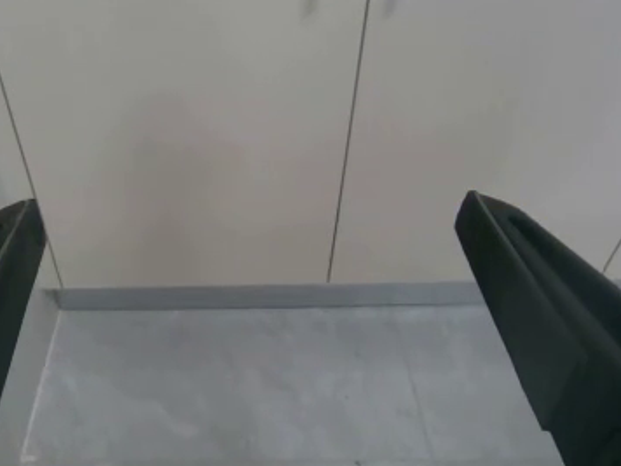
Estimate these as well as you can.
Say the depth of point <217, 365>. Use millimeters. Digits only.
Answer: 858
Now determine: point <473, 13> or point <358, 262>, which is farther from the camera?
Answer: point <358, 262>
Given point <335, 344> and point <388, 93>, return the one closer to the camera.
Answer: point <388, 93>
